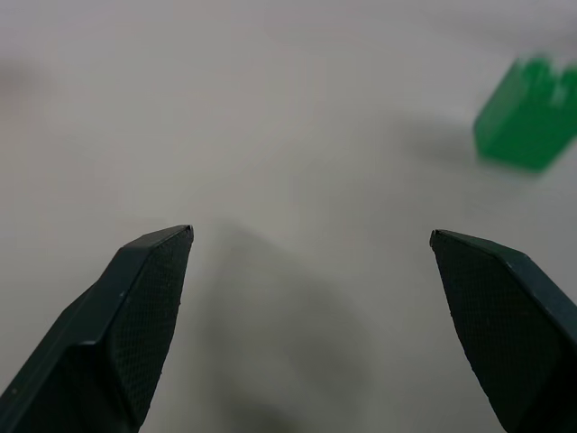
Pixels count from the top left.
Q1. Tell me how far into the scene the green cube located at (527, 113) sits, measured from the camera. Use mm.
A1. 147 mm

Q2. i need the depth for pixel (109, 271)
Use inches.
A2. 2.6 in

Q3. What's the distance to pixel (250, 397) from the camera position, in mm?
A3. 93 mm

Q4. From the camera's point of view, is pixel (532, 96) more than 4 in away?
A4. yes

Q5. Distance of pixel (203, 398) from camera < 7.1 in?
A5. yes

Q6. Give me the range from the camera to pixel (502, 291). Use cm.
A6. 7.0 cm

